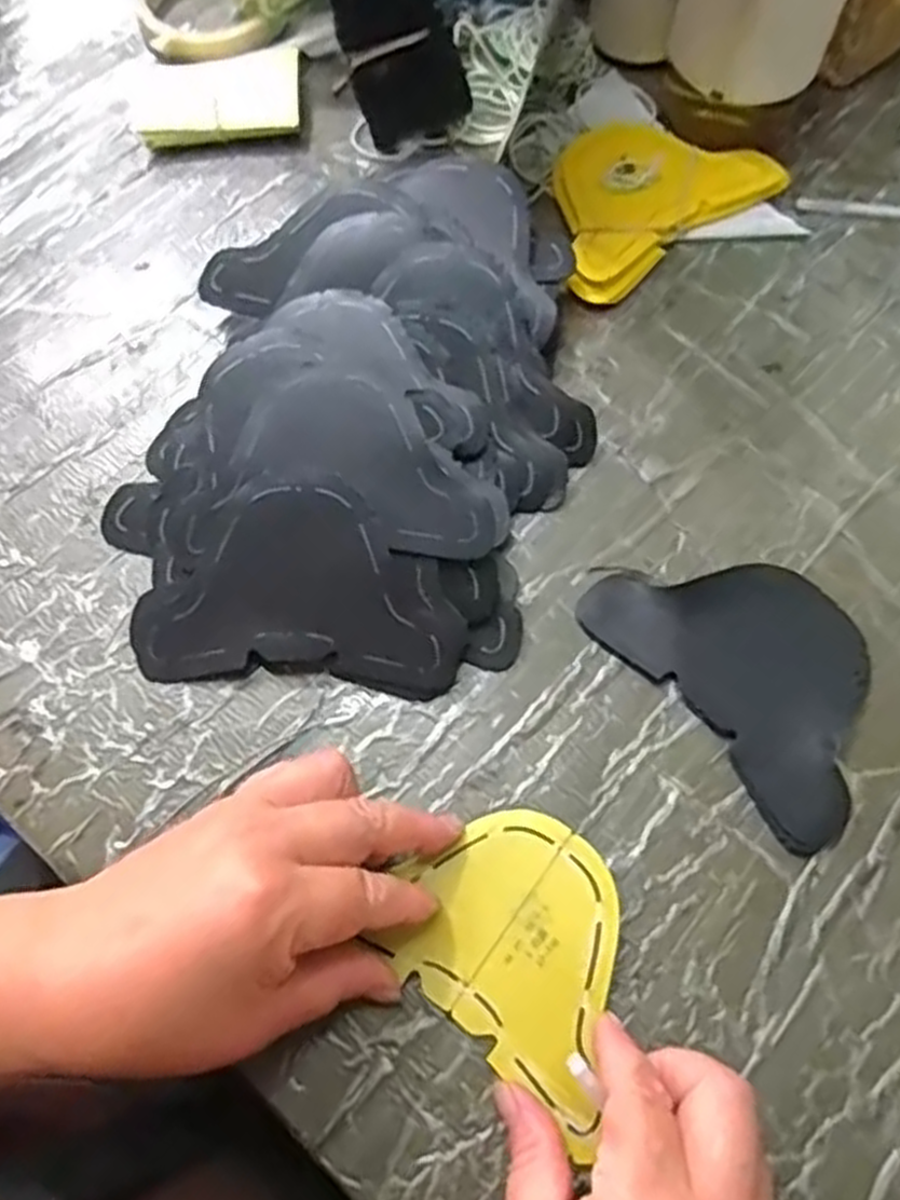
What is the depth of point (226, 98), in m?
0.487
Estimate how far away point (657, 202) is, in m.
0.462
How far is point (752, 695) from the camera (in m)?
0.357
